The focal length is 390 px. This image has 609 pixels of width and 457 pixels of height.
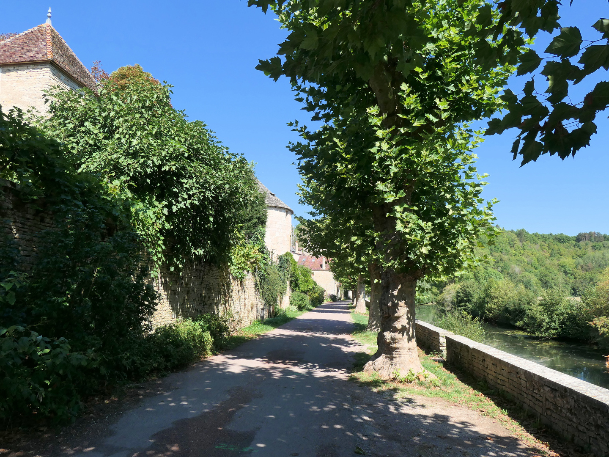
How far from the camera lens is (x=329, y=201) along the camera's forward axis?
31.0ft

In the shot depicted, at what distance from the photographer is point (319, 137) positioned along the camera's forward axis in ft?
28.8

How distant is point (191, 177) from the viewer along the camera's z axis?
992 centimetres

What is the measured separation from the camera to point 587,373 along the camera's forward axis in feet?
49.9

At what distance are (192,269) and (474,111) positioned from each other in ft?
28.9

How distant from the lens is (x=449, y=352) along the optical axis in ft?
34.3

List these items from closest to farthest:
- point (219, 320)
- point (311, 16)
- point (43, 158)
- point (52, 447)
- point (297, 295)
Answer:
point (52, 447), point (43, 158), point (311, 16), point (219, 320), point (297, 295)

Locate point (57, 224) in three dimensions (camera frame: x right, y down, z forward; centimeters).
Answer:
(-351, -5, 563)

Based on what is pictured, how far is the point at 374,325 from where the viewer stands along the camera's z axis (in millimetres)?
19025

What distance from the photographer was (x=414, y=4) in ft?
25.4

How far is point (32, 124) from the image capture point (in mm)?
10276

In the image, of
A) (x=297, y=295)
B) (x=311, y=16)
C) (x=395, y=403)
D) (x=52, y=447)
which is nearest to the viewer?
(x=52, y=447)

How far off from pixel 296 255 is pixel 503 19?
53.6 meters

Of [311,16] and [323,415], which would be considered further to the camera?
[311,16]

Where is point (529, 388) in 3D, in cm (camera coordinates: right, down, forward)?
(348, 247, 596)

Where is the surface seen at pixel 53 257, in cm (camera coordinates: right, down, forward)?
(-335, 38, 529)

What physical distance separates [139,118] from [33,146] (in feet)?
12.2

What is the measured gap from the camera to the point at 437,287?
30970mm

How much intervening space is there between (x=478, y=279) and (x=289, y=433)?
48.8 metres

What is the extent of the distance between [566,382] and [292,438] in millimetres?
3731

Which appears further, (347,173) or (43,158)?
(347,173)

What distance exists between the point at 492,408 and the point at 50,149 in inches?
320

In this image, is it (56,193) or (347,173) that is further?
(347,173)
